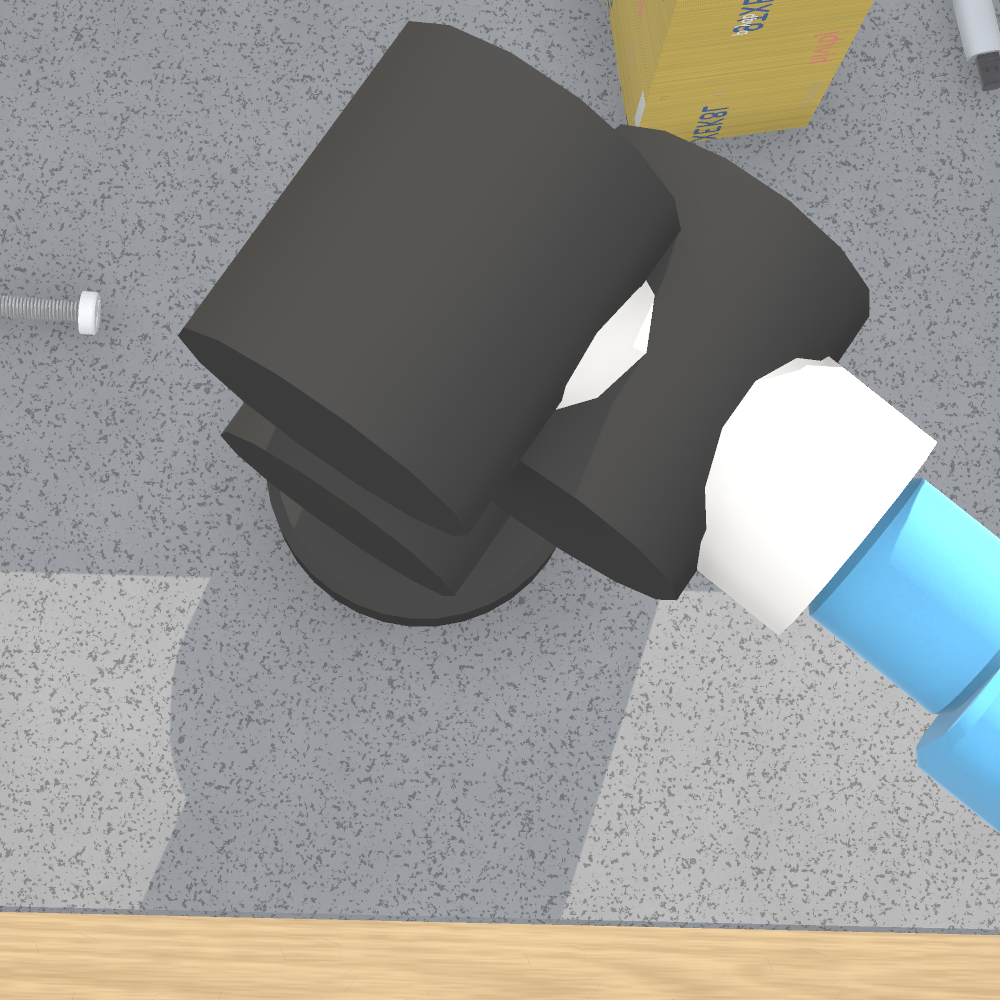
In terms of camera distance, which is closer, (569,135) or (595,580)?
(569,135)

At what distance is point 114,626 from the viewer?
79.6 cm

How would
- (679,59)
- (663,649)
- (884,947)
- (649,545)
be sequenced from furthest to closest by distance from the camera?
(884,947) → (663,649) → (679,59) → (649,545)

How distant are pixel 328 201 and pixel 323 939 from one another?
1.125m

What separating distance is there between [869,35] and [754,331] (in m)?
0.336

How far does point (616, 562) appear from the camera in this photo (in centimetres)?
57.1

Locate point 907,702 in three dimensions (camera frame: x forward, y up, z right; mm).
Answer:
(802, -72, 144)

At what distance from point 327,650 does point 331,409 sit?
1.049ft

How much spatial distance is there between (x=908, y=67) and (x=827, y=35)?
0.366ft

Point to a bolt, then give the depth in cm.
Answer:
(56,310), 80.1 cm

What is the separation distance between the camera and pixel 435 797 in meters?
0.791

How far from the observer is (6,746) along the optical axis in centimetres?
78.8

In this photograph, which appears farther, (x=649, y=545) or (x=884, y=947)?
(x=884, y=947)

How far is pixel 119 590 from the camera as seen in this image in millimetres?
798

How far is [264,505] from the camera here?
80.5cm

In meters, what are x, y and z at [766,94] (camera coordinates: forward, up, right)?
(0.789, 0.141, 0.093)

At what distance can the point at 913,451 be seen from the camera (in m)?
0.548

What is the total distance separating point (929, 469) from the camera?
2.676 feet
